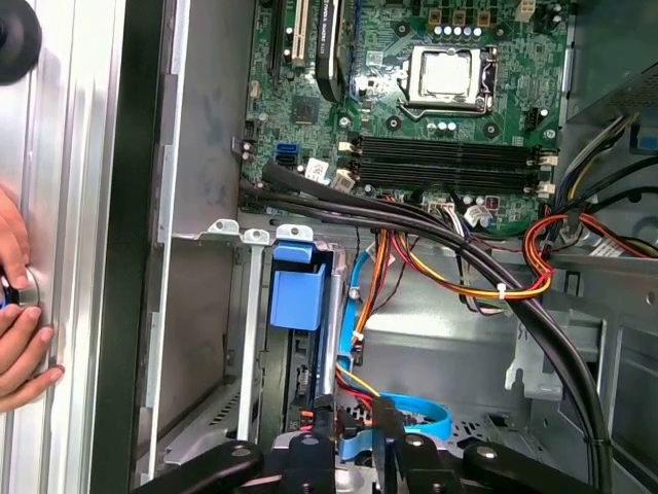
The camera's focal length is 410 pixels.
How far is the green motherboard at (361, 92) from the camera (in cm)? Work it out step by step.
True span ≈ 24.4 cm
Edges: (249, 92), (560, 92)
Span in the image = 560 - 249 = 311 px
Distance from the camera = focal length · true span / span in the image = 410 · 24.4 / 311 = 32.2 cm
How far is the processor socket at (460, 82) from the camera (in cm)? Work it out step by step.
True span ≈ 7.2 cm
Edges: (400, 82), (495, 82)
Span in the image = 495 - 400 = 95 px
Distance from the camera = focal length · true span / span in the image = 410 · 7.2 / 95 = 31.1 cm
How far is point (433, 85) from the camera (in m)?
0.313
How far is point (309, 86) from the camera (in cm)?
32.8
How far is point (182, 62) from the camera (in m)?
0.182
